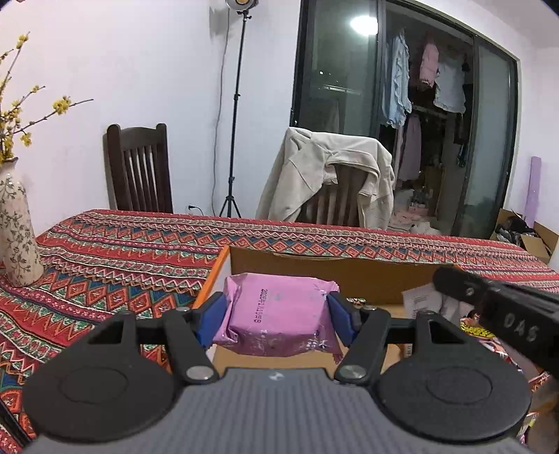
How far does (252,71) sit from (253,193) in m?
0.848

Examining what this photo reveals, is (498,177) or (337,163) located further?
(498,177)

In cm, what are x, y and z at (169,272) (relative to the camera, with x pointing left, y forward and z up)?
(16.1, 36.5, -5.9)

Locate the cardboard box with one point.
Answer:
[331,275]

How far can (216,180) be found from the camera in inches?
66.84

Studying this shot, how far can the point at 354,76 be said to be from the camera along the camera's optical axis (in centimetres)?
169.1

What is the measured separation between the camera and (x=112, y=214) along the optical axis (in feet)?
1.832

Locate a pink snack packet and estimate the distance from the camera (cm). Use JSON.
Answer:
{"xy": [275, 314], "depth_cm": 13.4}

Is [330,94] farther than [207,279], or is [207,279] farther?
[330,94]

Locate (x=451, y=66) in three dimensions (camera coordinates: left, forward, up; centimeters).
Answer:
(-196.9, 200.9, 187.3)

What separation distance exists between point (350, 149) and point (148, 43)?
937 mm

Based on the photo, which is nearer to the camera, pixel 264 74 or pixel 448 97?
pixel 264 74

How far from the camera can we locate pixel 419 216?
323.6 centimetres

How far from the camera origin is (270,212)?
3.675 ft

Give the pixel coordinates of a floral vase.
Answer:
(15, 226)

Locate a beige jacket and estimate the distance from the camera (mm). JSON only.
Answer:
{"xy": [328, 174], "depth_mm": 1087}

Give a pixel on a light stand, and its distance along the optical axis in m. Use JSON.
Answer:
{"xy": [234, 115], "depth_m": 1.555}

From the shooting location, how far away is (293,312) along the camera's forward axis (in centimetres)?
13.5

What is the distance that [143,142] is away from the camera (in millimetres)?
796

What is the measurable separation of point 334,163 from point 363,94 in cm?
109.8

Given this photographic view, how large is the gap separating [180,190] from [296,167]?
1.967ft

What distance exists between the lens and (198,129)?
134.2cm
